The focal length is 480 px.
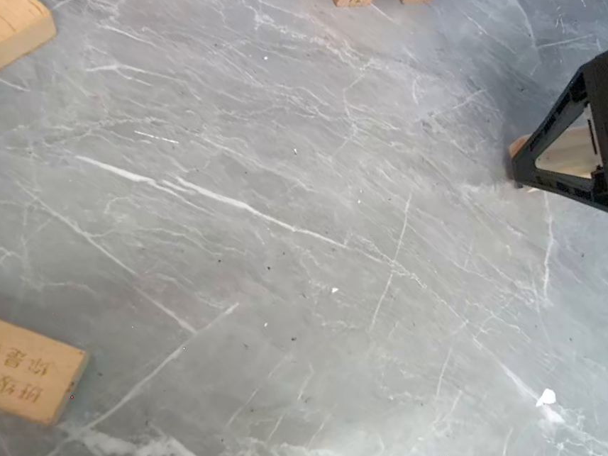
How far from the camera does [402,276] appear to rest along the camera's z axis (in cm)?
24.2

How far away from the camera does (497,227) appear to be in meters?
0.266

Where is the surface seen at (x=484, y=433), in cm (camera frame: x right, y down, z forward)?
(9.0, 9.5, 22.6)

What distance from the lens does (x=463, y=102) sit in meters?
0.290

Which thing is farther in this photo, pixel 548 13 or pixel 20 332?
pixel 548 13

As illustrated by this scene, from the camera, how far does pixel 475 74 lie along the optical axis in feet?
0.982

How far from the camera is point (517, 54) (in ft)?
1.037

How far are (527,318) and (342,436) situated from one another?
0.122 m

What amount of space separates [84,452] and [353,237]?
139 millimetres

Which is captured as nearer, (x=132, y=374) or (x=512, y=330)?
(x=132, y=374)

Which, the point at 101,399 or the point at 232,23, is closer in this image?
the point at 101,399

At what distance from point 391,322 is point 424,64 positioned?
0.505 feet

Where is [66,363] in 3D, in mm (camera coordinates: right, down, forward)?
(-83, 45, 184)

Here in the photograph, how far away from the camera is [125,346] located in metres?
0.203

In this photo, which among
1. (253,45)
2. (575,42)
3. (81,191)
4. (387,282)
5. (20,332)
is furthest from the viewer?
(575,42)

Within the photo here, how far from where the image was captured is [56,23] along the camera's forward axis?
0.788 ft

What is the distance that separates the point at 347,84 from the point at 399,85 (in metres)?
0.033

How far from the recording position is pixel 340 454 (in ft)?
0.682

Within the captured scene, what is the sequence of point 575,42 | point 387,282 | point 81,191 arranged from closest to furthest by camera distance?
point 81,191 < point 387,282 < point 575,42

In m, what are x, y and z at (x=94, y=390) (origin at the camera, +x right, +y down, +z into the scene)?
(-0.078, 0.058, 0.196)

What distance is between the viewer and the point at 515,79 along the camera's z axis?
12.11 inches

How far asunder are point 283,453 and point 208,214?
4.07 inches

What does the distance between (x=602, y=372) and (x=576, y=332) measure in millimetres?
26
